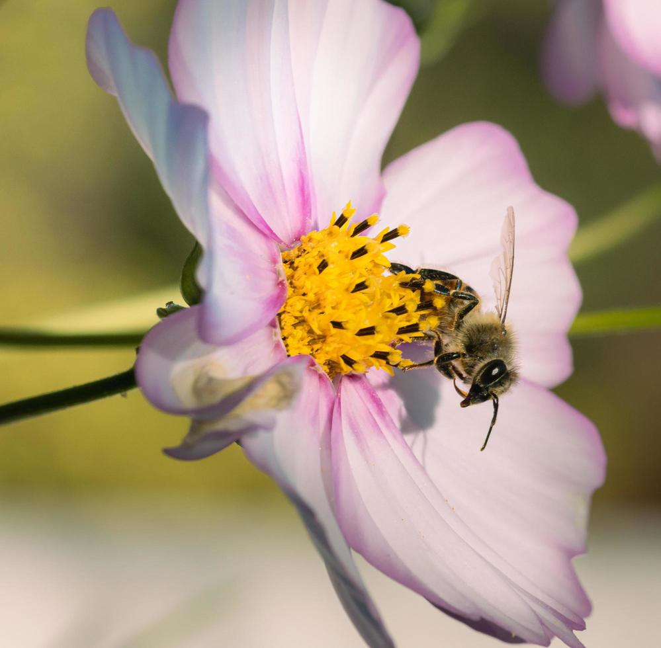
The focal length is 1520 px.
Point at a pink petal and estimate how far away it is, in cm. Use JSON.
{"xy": [471, 229], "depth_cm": 12.1}
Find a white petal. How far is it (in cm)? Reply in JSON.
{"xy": [153, 118], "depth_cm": 9.0}
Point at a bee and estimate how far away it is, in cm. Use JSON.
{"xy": [474, 330], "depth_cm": 11.6}
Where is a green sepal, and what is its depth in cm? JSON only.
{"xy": [190, 278], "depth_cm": 9.6}
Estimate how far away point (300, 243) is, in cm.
11.1
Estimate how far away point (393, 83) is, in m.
0.12
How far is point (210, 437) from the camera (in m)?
0.09
